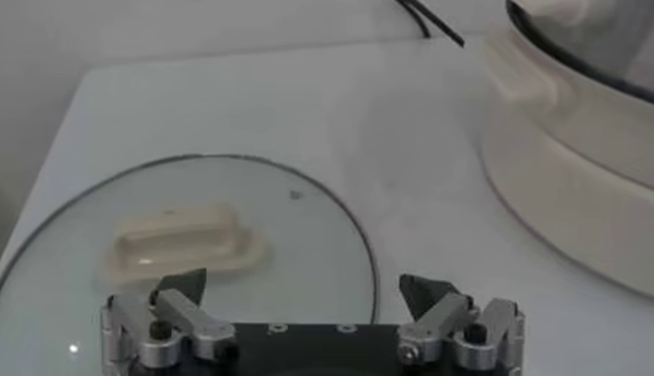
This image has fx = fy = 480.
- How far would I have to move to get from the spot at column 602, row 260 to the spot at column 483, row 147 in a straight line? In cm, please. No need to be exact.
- Approximately 15 cm.
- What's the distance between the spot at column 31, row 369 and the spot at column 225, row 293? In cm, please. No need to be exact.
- Approximately 13 cm.
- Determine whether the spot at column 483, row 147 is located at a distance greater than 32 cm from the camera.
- Yes.
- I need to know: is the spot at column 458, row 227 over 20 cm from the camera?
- Yes.
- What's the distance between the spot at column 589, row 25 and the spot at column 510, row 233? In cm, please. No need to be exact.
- Approximately 17 cm.
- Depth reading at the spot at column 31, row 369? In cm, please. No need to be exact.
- Approximately 29 cm.
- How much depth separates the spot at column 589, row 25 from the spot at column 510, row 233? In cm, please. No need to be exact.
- Approximately 11 cm.
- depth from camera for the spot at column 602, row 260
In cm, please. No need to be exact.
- Approximately 36 cm.
